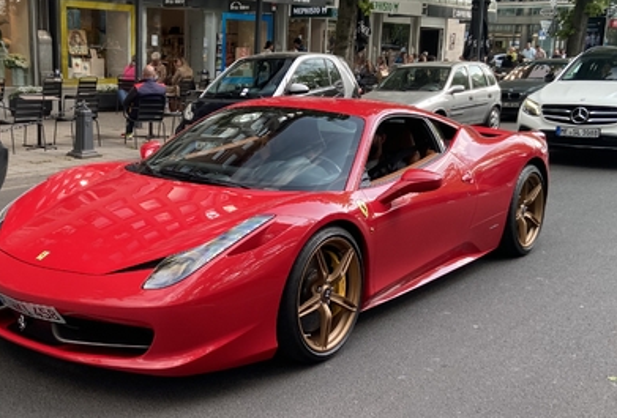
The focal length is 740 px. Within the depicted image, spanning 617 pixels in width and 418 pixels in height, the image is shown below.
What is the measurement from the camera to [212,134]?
196 inches

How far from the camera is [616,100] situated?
1082cm

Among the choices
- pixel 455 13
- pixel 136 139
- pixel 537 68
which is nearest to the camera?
pixel 136 139

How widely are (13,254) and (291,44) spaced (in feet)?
84.2

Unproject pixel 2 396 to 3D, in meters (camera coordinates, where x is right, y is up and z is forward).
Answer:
(-1.45, -0.89, 3.44)

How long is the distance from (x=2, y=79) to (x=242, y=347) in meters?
16.4

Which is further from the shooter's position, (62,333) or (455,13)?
(455,13)

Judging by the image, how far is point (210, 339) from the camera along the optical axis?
3429 mm

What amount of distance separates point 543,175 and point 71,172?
3.98 metres

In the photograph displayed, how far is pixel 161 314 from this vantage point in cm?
325

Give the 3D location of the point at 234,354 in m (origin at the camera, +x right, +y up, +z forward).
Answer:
(-0.36, -0.69, 3.54)

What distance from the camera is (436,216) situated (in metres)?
4.91

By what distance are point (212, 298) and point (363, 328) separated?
150 cm

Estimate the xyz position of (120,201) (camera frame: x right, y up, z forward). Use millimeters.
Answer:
(-1047, 43, 4062)

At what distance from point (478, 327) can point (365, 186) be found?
1.17 meters

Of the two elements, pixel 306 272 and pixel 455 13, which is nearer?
pixel 306 272

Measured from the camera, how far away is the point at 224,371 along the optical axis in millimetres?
3869

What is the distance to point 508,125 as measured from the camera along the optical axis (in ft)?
59.6

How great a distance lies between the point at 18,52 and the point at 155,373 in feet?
56.2

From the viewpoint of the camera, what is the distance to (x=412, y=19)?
1410 inches

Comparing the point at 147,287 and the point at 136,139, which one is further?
the point at 136,139

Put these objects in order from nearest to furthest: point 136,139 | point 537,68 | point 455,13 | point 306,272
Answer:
point 306,272 → point 136,139 → point 537,68 → point 455,13

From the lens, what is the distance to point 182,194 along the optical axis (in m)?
4.11
